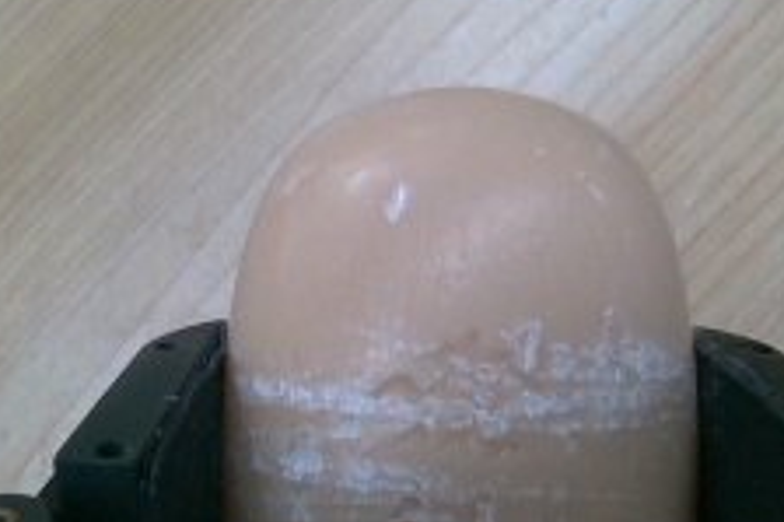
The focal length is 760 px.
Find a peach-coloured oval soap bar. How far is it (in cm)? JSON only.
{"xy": [460, 411], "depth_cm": 7.4}
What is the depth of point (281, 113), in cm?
14.6
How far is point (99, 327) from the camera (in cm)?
14.9
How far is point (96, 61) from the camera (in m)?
0.15
